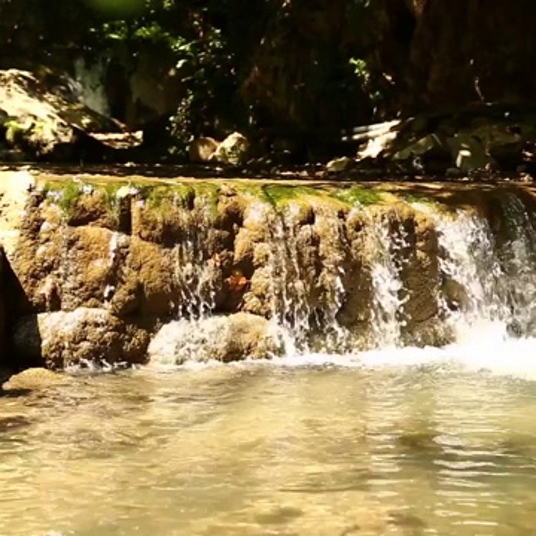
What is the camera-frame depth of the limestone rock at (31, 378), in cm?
623.0
